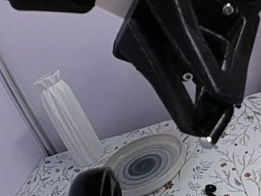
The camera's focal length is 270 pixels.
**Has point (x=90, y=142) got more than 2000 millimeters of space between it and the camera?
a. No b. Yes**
a.

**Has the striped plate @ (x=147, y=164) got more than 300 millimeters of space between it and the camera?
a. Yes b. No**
a.

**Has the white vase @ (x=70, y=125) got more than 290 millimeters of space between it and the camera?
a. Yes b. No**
a.

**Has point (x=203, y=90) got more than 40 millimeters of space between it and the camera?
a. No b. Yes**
b.

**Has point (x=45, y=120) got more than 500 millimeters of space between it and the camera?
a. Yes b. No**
a.

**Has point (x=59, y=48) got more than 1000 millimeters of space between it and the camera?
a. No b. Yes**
a.

